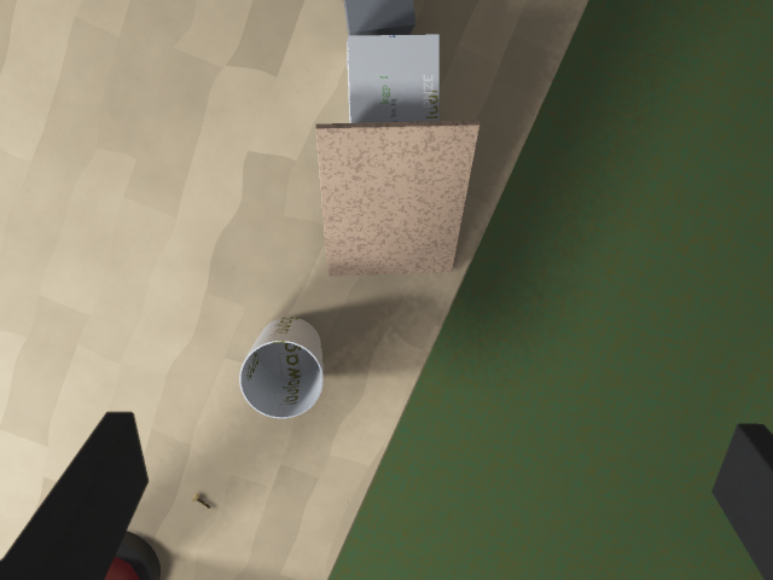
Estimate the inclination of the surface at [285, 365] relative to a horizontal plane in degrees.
0 deg
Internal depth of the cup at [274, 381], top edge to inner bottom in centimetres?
7cm
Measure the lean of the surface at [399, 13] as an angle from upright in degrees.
90 deg
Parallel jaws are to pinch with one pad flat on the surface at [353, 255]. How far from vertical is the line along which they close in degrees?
41 deg
